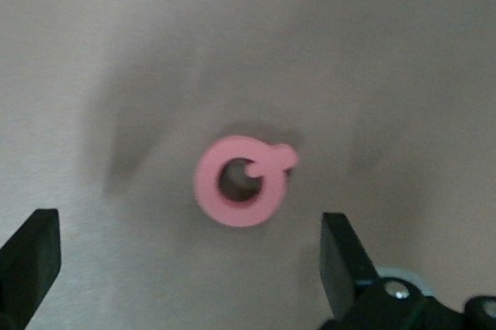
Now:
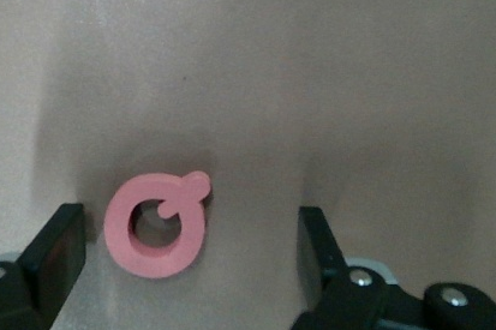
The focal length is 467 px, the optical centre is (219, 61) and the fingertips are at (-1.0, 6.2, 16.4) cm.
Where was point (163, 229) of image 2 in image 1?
[244, 187]
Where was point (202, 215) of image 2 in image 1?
[284, 182]
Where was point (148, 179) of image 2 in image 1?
[240, 141]
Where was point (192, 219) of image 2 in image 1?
[275, 183]
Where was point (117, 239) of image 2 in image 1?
[206, 187]
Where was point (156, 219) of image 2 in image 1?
[243, 175]
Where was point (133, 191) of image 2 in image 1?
[225, 149]
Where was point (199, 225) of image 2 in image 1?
[281, 189]
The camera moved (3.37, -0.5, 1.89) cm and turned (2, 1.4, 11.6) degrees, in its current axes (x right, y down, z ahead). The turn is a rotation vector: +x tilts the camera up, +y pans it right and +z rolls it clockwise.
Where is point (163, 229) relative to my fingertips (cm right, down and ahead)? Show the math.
Same point in image 1: (244, 187)
Lens distortion: small
Without the rotation = (244, 187) rotated by (-2, -1.4, -11.6) degrees = (260, 198)
Shift in x = 260 - 163 = 97 px
Pixels from centre = 260 - 219 = 41 px
Depth = (focal length × move right - pixels from centre × move ahead) / shift = (467 × 3.37 - 41 × 1.89) / 97 = (1573.79 - 77.49) / 97 = 1496.3 / 97 = 15.4 cm
Right of the camera = (x - centre x) × depth / focal length = (163 - 219) × 15.4 / 467 = -1.8 cm
Down from the camera = (y - centre y) × depth / focal length = (229 - 61) × 15.4 / 467 = 5.5 cm
From the fingertips = (right, down, depth) - fingertips = (-1.8, 5.5, 15.4) - (-1.0, 6.2, 16.4) = (-0.8, -0.7, -1.0) cm
Between the fingers? yes
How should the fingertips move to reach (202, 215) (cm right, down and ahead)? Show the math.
Same point in image 1: (284, 182)
Lens distortion: small
Without the rotation = (284, 182) rotated by (-2, -1.4, -11.6) degrees = (298, 184)
Shift in x = 298 - 202 = 96 px
Pixels from centre = 298 - 219 = 79 px
Depth = (focal length × move right - pixels from centre × move ahead) / shift = (467 × 3.37 - 79 × 1.89) / 96 = (1573.79 - 149.31) / 96 = 1424.48 / 96 = 14.8 cm
Right of the camera = (x - centre x) × depth / focal length = (202 - 219) × 14.8 / 467 = -0.5 cm
Down from the camera = (y - centre y) × depth / focal length = (215 - 61) × 14.8 / 467 = 4.9 cm
From the fingertips = (right, down, depth) - fingertips = (-0.5, 4.9, 14.8) - (-1.0, 6.2, 16.4) = (0.5, -1.3, -1.6) cm
Between the fingers? maybe
